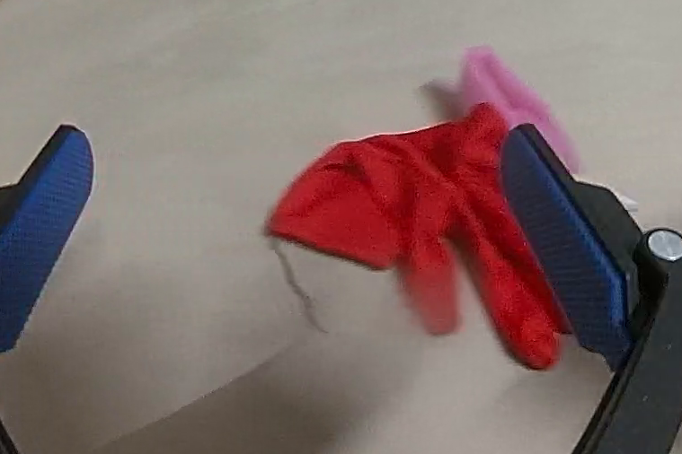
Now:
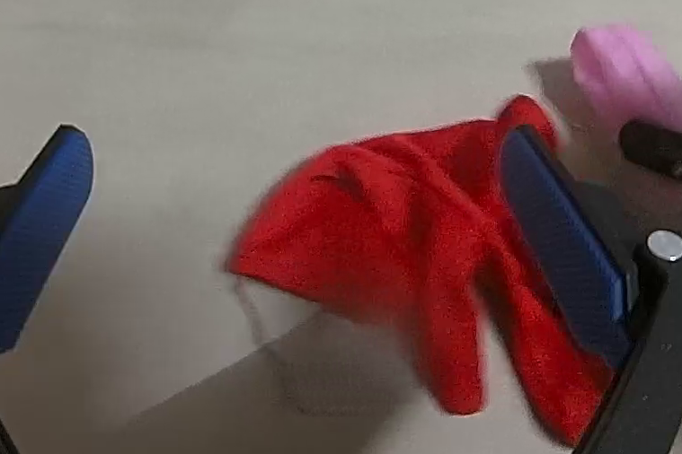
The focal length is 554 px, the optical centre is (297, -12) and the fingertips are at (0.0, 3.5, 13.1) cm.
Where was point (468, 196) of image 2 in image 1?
[443, 174]
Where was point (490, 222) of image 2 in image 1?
[459, 191]
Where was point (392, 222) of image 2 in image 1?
[385, 195]
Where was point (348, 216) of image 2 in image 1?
[353, 192]
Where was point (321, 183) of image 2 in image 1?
[333, 169]
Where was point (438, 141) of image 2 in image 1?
[423, 137]
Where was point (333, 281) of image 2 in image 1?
[344, 236]
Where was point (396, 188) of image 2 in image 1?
[390, 172]
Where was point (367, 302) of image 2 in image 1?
[368, 250]
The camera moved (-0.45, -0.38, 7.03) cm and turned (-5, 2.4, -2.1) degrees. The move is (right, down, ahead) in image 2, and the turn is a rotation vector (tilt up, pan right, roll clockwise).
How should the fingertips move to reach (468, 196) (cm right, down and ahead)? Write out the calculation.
Match in image 1: (443, 174)
Lens distortion: noticeable, but triangulation still works here
Corrected for the turn = (443, 174) rotated by (5, -2.4, 2.1) degrees = (409, 125)
Parallax in y = 125 - 196 = -71 px
Pixels from centre = 125 - (-12) = 137 px
Depth = (focal length · move down - pixels from centre · move ahead) / parallax = (554 · (-0.38) - 137 · 7.03) / (-71) = (-210.52 - 963.11) / (-71) = -1173.63 / (-71) = 16.5 cm
Right of the camera ≈ 5.5 cm
Down from the camera ≈ 6.8 cm
Offset = (right, down, depth) - fingertips = (5.5, 6.8, 16.5) - (0.0, 3.5, 13.1) = (5.5, 3.3, 3.4) cm
Between the fingers? no
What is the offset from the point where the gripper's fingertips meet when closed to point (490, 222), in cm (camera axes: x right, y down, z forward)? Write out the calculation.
Match in image 1: (459, 191)
Lens distortion: noticeable, but triangulation still works here
Corrected for the turn = (459, 191) rotated by (5, -2.4, 2.1) degrees = (424, 141)
Parallax in y = 141 - 222 = -81 px
Pixels from centre = 141 - (-12) = 153 px
Depth = (focal length · move down - pixels from centre · move ahead) / parallax = (554 · (-0.38) - 153 · 7.03) / (-81) = (-210.52 - 1075.59) / (-81) = -1286.11 / (-81) = 15.9 cm
Right of the camera ≈ 6.2 cm
Down from the camera ≈ 7.5 cm
Offset = (right, down, depth) - fingertips = (6.2, 7.5, 15.9) - (0.0, 3.5, 13.1) = (6.2, 4.0, 2.8) cm
Between the fingers? no
